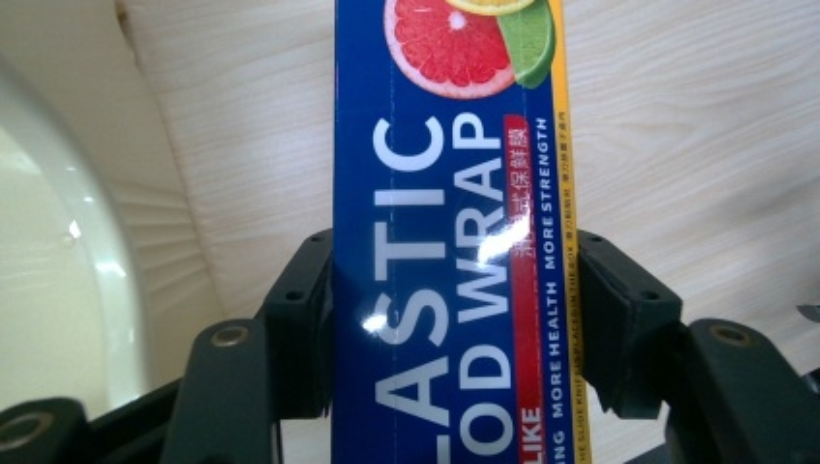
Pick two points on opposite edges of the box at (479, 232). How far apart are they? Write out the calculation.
Actual span: about 5.0 cm
Edges: (335, 232), (575, 232)
Span in pixels = 575 - 335 = 240 px
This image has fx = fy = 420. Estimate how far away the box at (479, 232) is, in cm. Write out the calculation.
Distance from the camera = focal length * actual span / span in pixels = 420 * 5.0 / 240 = 8.8 cm
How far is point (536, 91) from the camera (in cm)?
9.3
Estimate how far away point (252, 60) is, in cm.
25.9
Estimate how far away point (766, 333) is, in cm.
36.3
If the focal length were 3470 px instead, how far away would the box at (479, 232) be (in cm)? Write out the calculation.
Distance from the camera = focal length * actual span / span in pixels = 3470 * 5.0 / 240 = 72.3 cm
